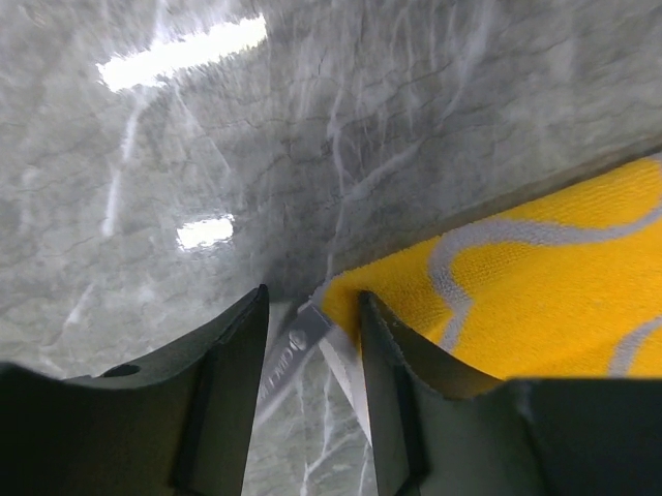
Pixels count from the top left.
At what distance from the camera does the point at column 488, row 332 appear?
=> about 155 millimetres
Identify whichever of the point at column 510, row 226 and the point at column 131, row 347 lies farther from the camera.
=> the point at column 131, row 347
Compute the depth of the point at column 170, row 23 in camera coordinates.
=> about 111 millimetres
Depth estimate for the point at column 175, row 99, please.
=> about 120 millimetres
Work out whether the point at column 391, row 222 or the point at column 269, row 36 is the more distant one.
=> the point at column 391, row 222
